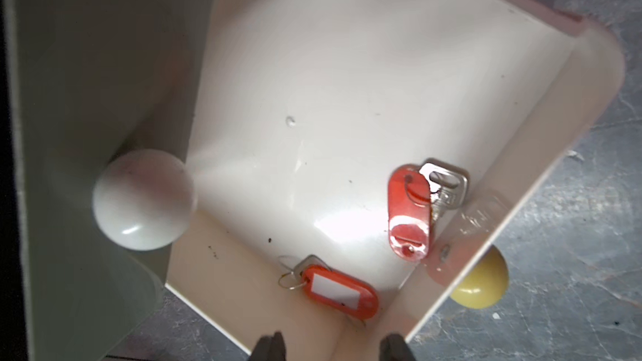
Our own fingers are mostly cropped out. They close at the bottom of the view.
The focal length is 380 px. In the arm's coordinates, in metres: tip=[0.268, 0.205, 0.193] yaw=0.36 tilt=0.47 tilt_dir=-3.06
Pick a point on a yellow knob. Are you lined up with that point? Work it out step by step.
Yellow knob: pixel (479, 281)
Spot straight below the gripper: (425, 184)
Error right in the picture: about 0.031 m
Error up in the picture: about -0.036 m
Picture right, in the arm's axes = (cos(yaw), sin(yaw)) = (cos(0.36), sin(0.36)) = (0.936, 0.352)
Picture up, in the arm's axes = (-sin(yaw), cos(yaw)) = (-0.352, 0.936)
Move = error right * picture right + error up * picture up = 0.031 * (0.936, 0.352) + (-0.036) * (-0.352, 0.936) = (0.042, -0.023) m
Goal = tip + move = (0.268, 0.205) + (0.042, -0.023) = (0.310, 0.182) m
Distance to move = sqrt(0.042^2 + (-0.023)^2) = 0.048 m
Lined up (within 0.02 m)? 0.048 >= 0.02, so no
